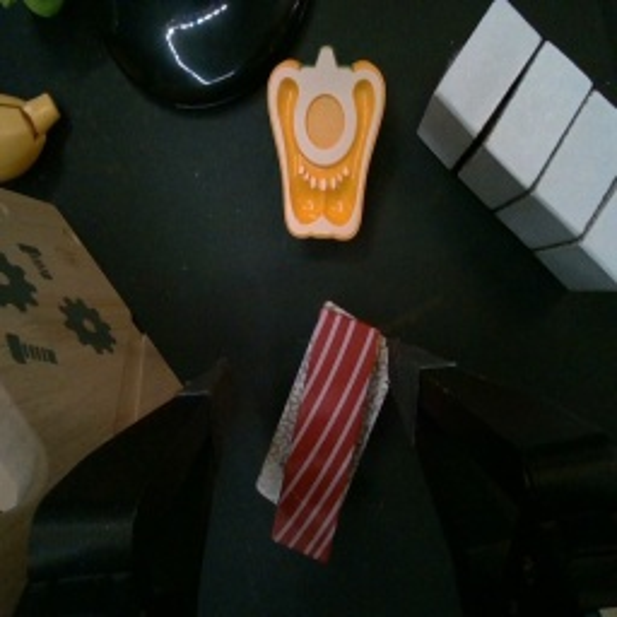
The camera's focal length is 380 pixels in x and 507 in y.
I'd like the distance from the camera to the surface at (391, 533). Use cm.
18.0cm
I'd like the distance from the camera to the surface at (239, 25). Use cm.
16.0cm
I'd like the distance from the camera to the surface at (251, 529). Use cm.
18.4cm
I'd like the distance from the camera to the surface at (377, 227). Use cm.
17.0cm
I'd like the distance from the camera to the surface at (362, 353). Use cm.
14.1cm
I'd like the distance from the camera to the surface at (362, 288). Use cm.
17.3cm
